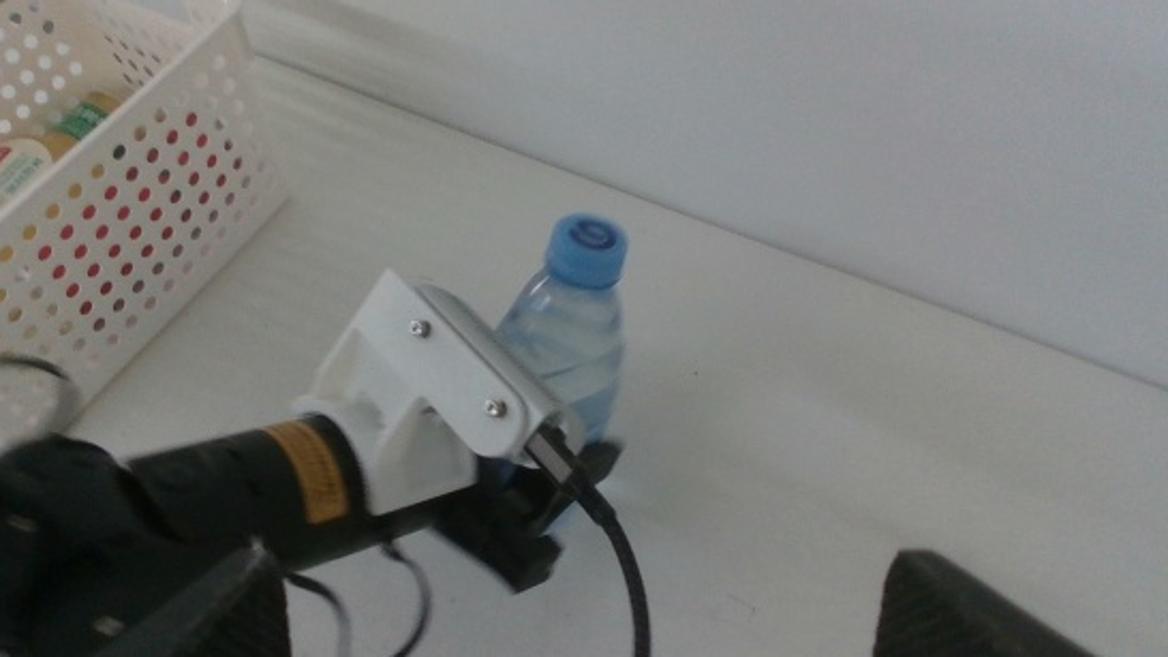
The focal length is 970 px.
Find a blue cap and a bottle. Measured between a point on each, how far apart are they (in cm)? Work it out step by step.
Blue cap: pixel (587, 249), depth ≈ 36.0 cm
Bottle: pixel (22, 159), depth ≈ 61.7 cm
Offset across the image ≈ 35.3 cm
Depth offset = 61.7 - 36.0 = 25.7 cm
Distance = √(offset across the image² + depth offset²) = √(35.3² + 25.7²) = 43.7 cm
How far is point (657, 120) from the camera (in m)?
0.570
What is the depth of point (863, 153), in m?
0.506
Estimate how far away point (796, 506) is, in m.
0.497
